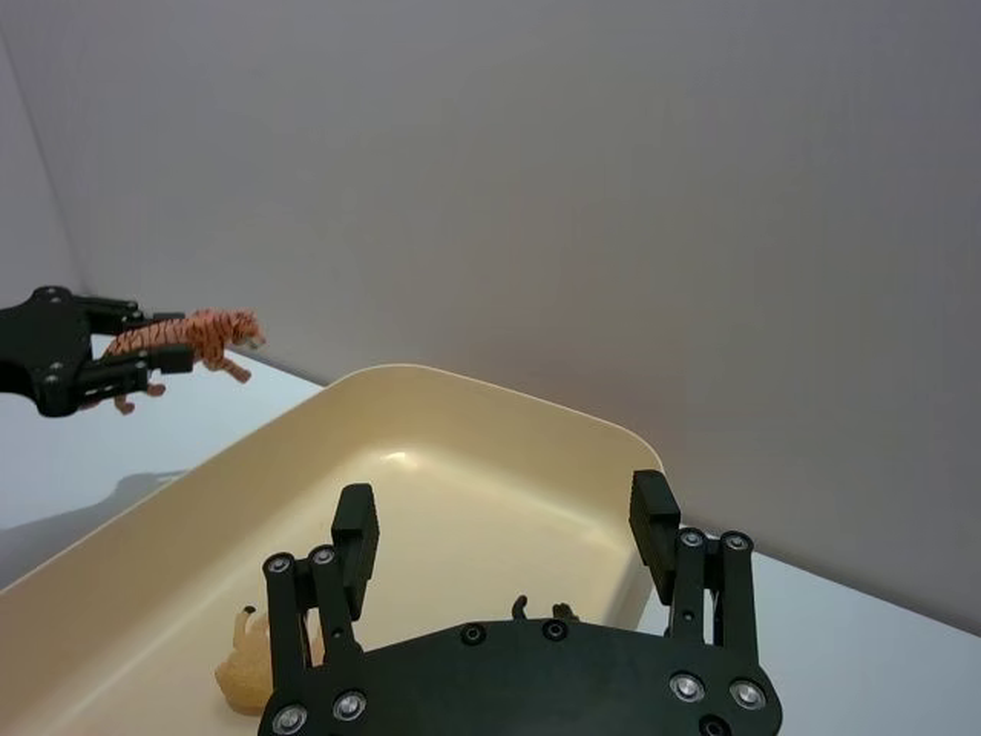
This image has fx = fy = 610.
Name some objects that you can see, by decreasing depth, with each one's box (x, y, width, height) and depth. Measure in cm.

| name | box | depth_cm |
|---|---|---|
| beige plastic bin | [0, 365, 661, 371] | 44.9 |
| tan animal toy | [215, 606, 108, 110] | 30.3 |

